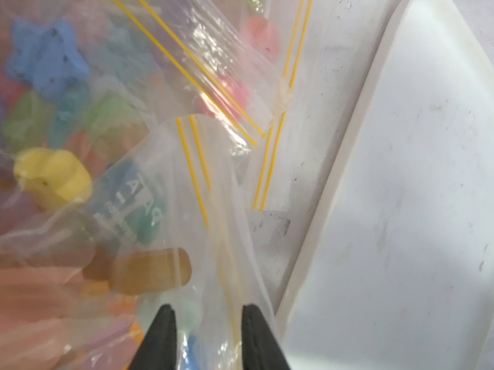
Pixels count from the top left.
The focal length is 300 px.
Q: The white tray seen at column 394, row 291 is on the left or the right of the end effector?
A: right
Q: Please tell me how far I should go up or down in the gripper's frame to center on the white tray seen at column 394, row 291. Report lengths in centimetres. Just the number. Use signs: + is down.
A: 9.6
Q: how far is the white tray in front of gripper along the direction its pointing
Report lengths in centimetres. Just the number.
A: 9.0
